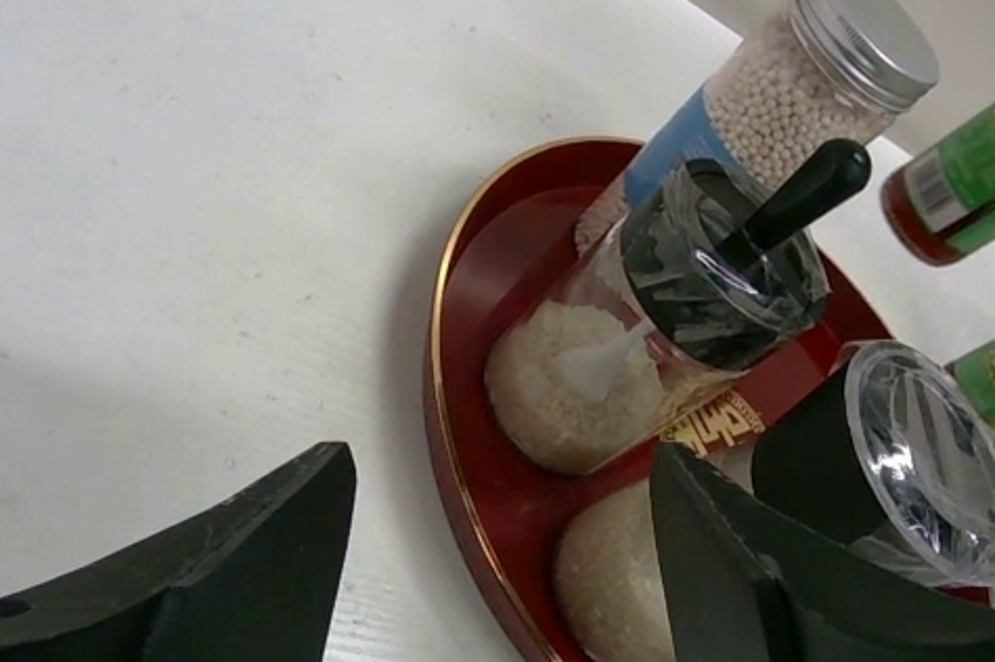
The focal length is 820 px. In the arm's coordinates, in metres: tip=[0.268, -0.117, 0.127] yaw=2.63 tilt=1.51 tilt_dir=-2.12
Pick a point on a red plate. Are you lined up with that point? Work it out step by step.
Red plate: at (510, 248)
Going straight down, the gripper lands at: (284, 628)
Gap right in the picture ~ 0.065 m
Gap up in the picture ~ 0.170 m
Picture right, in the arm's axes = (cos(yaw), sin(yaw)) = (cos(2.63), sin(2.63)) = (-0.872, 0.490)
Picture up, in the arm's axes = (-sin(yaw), cos(yaw)) = (-0.490, -0.872)
Move = gap right * picture right + gap up * picture up = 0.065 * (-0.872, 0.490) + 0.170 * (-0.490, -0.872) = (-0.140, -0.116) m
Goal = tip + move = (0.268, -0.117) + (-0.140, -0.116) = (0.128, -0.233) m
Distance to move = sqrt((-0.140)**2 + (-0.116)**2) = 0.182 m
Lined up (within 0.02 m)? 0.182 >= 0.02, so no
